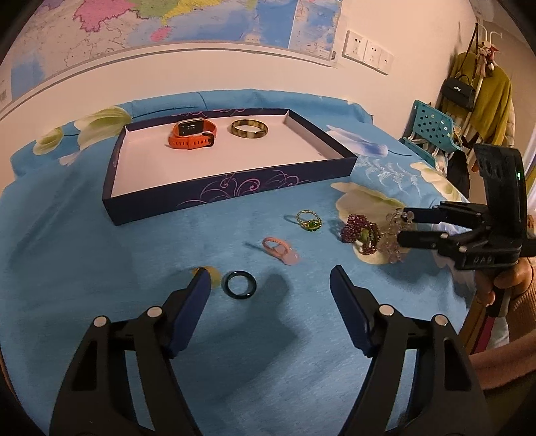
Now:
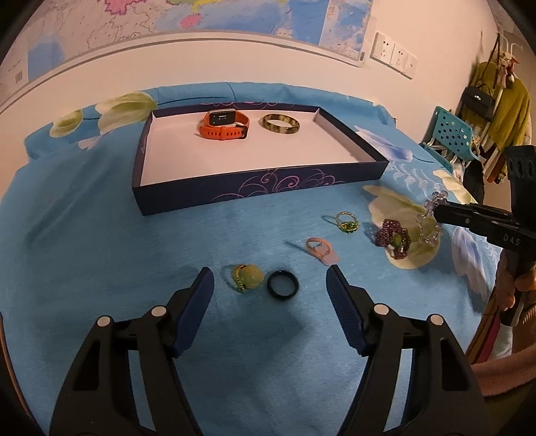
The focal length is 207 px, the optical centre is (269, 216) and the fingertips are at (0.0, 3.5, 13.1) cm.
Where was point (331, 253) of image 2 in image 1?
[290, 252]
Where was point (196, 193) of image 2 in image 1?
[161, 201]
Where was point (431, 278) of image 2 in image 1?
[406, 272]
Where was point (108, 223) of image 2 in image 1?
[86, 233]
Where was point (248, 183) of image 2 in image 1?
[208, 188]
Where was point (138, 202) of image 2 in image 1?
[109, 212]
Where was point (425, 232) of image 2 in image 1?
[395, 226]
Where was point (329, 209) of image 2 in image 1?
[292, 208]
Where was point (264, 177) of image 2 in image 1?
[223, 182]
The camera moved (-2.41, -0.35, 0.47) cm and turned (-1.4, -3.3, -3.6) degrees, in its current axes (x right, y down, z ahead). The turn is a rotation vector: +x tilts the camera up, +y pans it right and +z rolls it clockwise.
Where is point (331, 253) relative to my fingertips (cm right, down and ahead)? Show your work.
Same point in image 1: (290, 252)
Lens distortion: too large to triangulate
Depth by eye ≈ 16.4 cm
Right of the camera ≈ 5.1 cm
Down from the camera ≈ 3.1 cm
From the fingertips = (right, down, depth) − fingertips = (5.1, 3.1, 16.4) − (0.0, 3.5, 13.1) = (5.1, -0.4, 3.3) cm
If I closed now, would that point be between the fingertips? no
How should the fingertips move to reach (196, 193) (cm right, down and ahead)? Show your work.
Same point in image 1: (161, 201)
Lens distortion: too large to triangulate
Depth by eye ≈ 16.3 cm
Right of the camera ≈ -6.1 cm
Down from the camera ≈ -1.9 cm
From the fingertips = (right, down, depth) − fingertips = (-6.1, -1.9, 16.3) − (0.0, 3.5, 13.1) = (-6.1, -5.4, 3.2) cm
If I closed now, would that point be between the fingertips? no
